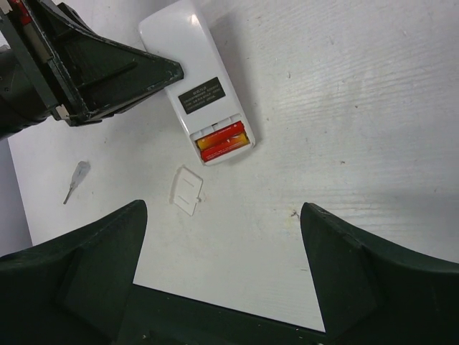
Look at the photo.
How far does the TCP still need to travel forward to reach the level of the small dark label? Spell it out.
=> Twelve centimetres
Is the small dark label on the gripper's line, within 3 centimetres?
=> Yes
